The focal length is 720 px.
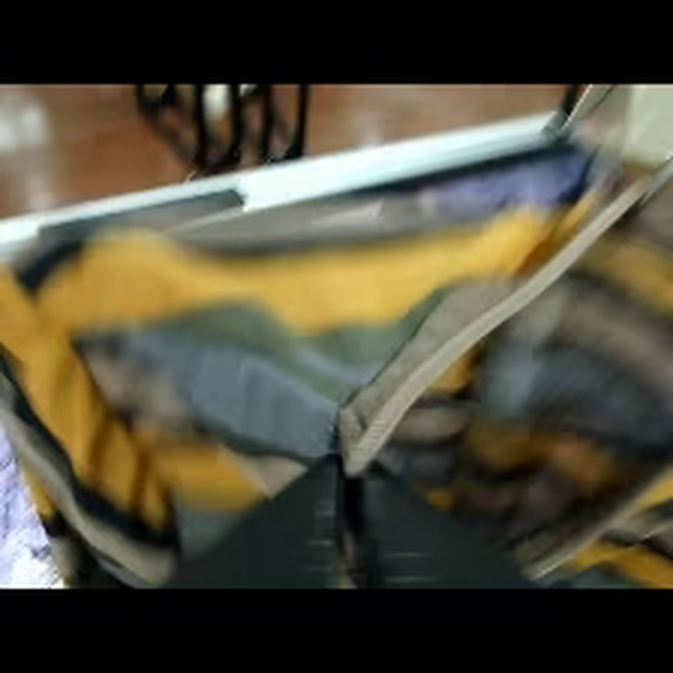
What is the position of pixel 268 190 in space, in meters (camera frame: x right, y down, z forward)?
(-0.052, -0.181, 0.824)

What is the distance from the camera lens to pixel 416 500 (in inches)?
4.98

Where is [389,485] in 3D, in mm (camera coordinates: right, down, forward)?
(14, 25, 132)

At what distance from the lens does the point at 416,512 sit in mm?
121

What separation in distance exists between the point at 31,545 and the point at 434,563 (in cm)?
7.6

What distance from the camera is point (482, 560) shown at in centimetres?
10.7

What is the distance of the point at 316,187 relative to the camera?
2.749ft

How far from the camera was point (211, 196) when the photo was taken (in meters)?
0.792

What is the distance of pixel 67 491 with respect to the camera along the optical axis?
14.4 centimetres

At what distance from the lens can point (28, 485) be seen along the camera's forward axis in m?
0.128

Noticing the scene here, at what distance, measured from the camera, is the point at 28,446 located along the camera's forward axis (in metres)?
0.136

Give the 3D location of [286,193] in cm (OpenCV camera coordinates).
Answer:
(-3.1, -17.7, 82.3)

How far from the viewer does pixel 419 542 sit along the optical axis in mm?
111
